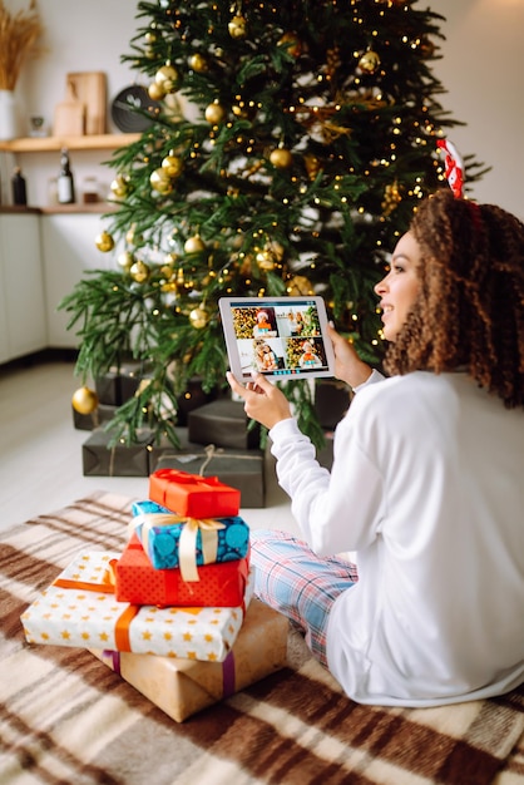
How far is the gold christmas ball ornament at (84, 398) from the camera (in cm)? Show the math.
Endpoints: (84, 385), (84, 415)
Actual span: about 9.5 cm
Apparent span = 415 - 385 = 30 px
Focal length: about 700 px
Depth = focal length * actual span / apparent span = 700 * 9.5 / 30 = 221.7 cm
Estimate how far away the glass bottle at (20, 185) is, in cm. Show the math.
Endpoints: (17, 168), (20, 206)
Actual span: about 21.5 cm
Apparent span = sqrt((20 - 17)^2 + (206 - 168)^2) = 38 px
Depth = focal length * actual span / apparent span = 700 * 21.5 / 38 = 396.1 cm
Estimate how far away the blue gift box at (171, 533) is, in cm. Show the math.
Endpoints: (135, 531), (247, 550)
Actual span: about 18.0 cm
Apparent span = sqrt((247 - 135)^2 + (550 - 531)^2) = 114 px
Depth = focal length * actual span / apparent span = 700 * 18.0 / 114 = 110.5 cm
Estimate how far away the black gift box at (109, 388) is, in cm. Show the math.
Endpoints: (109, 371), (109, 406)
Actual span: about 13.4 cm
Apparent span = 406 - 371 = 35 px
Depth = focal length * actual span / apparent span = 700 * 13.4 / 35 = 268.0 cm
